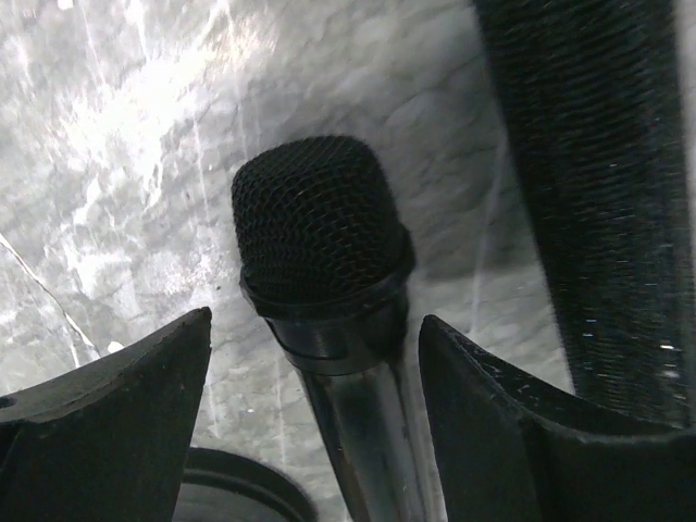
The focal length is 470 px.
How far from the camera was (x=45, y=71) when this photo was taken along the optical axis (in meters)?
0.134

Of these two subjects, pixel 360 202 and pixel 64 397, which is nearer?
pixel 64 397

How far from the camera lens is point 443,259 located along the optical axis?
0.163 m

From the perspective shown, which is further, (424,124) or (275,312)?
(424,124)

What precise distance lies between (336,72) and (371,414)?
0.101m

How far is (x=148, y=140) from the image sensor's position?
0.144m

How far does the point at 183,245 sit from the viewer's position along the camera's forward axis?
0.529 feet

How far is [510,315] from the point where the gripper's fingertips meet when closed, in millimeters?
75

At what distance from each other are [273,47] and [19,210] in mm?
103

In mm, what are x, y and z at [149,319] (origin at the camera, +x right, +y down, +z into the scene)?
(-76, 22, 176)

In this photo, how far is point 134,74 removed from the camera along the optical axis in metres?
0.135

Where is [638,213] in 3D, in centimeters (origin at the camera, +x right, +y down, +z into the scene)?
(7.1, -1.2, 11.6)

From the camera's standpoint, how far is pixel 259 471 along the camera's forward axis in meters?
0.212

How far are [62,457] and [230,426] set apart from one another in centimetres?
14.6

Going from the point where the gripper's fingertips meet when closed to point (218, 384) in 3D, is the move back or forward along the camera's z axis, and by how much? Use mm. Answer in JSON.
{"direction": "forward", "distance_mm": 43}

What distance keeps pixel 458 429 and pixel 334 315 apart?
1.50 inches

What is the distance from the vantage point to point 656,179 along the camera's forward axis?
0.366 feet

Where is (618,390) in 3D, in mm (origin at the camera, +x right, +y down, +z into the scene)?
(84, 41, 148)

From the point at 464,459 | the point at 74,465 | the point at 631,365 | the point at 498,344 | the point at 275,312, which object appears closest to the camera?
the point at 74,465

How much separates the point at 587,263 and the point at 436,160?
2.07 inches

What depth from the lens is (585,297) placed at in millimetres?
133

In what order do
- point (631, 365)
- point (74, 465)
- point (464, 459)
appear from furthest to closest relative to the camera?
point (631, 365), point (464, 459), point (74, 465)

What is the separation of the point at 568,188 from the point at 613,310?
41mm

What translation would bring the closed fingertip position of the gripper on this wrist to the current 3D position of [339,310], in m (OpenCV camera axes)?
(0.009, -0.006, -0.035)

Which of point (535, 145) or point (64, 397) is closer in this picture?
point (64, 397)

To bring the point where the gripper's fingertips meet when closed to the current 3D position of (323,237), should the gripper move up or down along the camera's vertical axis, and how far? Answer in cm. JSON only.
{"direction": "up", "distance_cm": 2.4}

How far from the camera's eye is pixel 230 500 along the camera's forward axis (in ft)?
0.668
